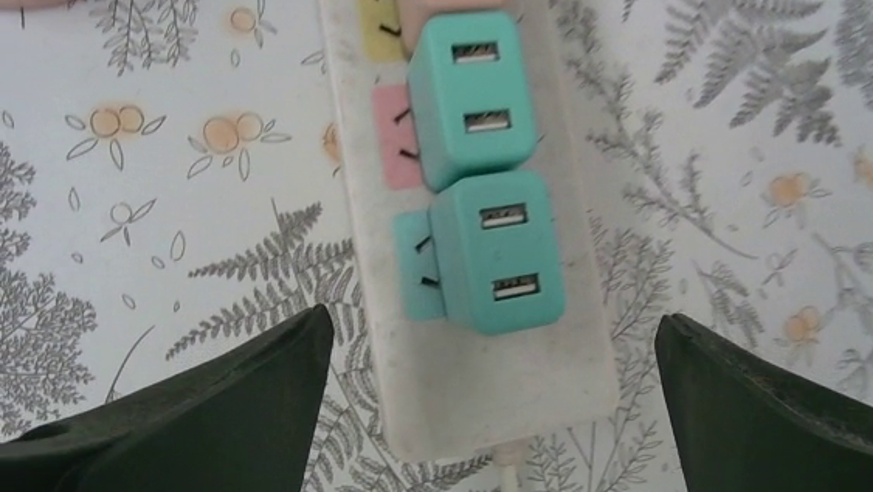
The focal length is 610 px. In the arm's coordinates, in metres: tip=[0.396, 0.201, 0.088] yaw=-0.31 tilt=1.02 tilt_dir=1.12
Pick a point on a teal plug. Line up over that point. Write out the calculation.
Teal plug: pixel (467, 79)
Going straight down, the gripper lands at: (491, 325)
Error right in the image ≈ -0.007 m
Error up in the image ≈ 0.062 m
Image right, in the arm's axes = (cos(yaw), sin(yaw)) = (cos(-0.31), sin(-0.31)) = (0.952, -0.305)
Image up, in the arm's axes = (-sin(yaw), cos(yaw)) = (0.305, 0.952)
Move = error right × image right + error up × image up = -0.007 × (0.952, -0.305) + 0.062 × (0.305, 0.952) = (0.012, 0.061) m
New position = tip + move = (0.396, 0.201) + (0.012, 0.061) = (0.408, 0.262) m
Distance to move = √(0.012² + 0.061²) = 0.062 m
Lined up already (within 0.02 m)? 0.062 ≥ 0.02, so no
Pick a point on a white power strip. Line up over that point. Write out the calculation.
White power strip: pixel (462, 393)
Going straight down, the gripper lands at: (491, 325)
Error right in the image ≈ 0.000 m
Error up in the image ≈ -0.021 m
Image right, in the arm's axes = (cos(yaw), sin(yaw)) = (cos(-0.31), sin(-0.31)) = (0.952, -0.305)
Image up, in the arm's axes = (-sin(yaw), cos(yaw)) = (0.305, 0.952)
Move = error right × image right + error up × image up = 0.000 × (0.952, -0.305) + (-0.021) × (0.305, 0.952) = (-0.006, -0.020) m
New position = tip + move = (0.396, 0.201) + (-0.006, -0.020) = (0.390, 0.181) m
Distance to move = √((-0.006)² + (-0.020)²) = 0.021 m
Lined up already (within 0.02 m)? 0.021 ≥ 0.02, so no
